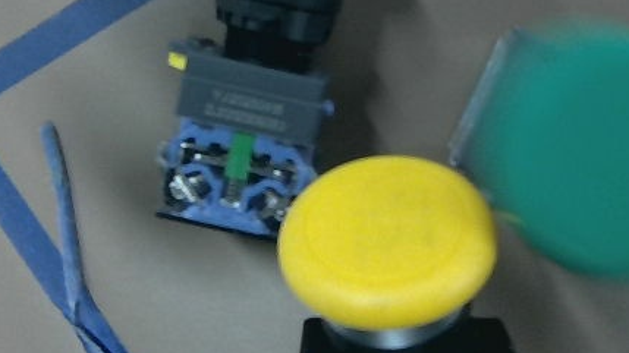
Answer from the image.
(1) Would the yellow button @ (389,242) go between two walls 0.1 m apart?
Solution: Yep
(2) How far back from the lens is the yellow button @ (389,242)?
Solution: About 13.0 cm
